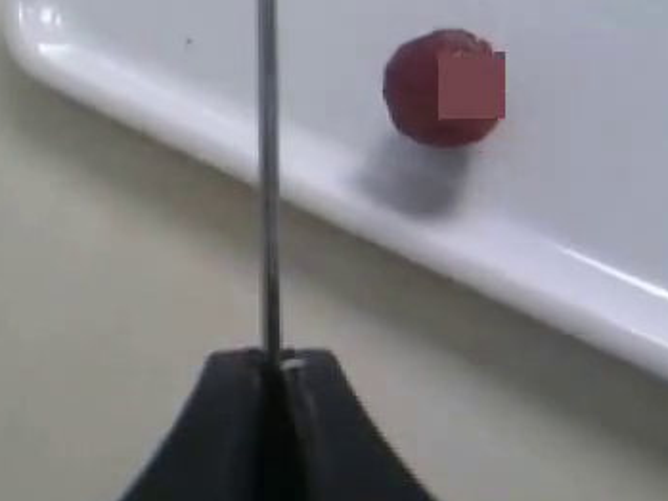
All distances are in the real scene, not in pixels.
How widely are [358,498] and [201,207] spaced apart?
163 mm

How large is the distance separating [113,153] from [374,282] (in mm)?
83

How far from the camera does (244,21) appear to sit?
24.7 centimetres

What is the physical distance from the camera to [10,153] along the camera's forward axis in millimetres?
263

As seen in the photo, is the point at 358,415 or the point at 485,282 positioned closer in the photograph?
the point at 358,415

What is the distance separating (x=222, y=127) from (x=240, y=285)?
4.1 centimetres

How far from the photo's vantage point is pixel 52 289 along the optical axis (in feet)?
0.818

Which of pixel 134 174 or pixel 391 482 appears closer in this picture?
pixel 391 482

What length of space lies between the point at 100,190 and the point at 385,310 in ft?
0.284

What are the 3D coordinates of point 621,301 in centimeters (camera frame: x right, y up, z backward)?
(5.8, -1.0, -20.1)

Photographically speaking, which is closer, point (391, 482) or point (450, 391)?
point (391, 482)

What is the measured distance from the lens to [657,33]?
21.3 cm

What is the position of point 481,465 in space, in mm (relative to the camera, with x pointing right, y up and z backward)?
(31, -45, -207)

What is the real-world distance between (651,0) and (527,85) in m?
0.032

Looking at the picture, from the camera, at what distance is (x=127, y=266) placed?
0.244 m

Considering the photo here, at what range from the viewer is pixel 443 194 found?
0.720ft

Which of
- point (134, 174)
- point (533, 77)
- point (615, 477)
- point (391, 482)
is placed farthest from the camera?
point (134, 174)

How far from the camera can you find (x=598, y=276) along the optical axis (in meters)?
0.205

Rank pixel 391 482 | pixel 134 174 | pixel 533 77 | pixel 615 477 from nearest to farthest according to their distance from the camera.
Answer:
pixel 391 482
pixel 615 477
pixel 533 77
pixel 134 174

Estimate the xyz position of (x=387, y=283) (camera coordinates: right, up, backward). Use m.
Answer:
(0.012, -0.008, -0.221)

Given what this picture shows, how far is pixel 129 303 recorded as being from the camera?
24.1cm

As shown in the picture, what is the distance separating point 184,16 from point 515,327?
0.121m

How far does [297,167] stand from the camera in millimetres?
230
